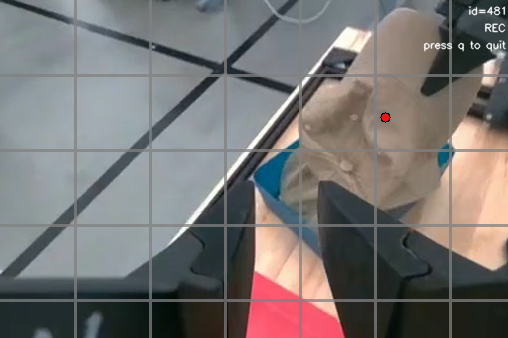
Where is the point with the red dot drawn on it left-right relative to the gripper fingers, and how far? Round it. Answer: 14 centimeters to the right.
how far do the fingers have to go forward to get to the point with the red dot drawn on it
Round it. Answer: 34 centimeters.
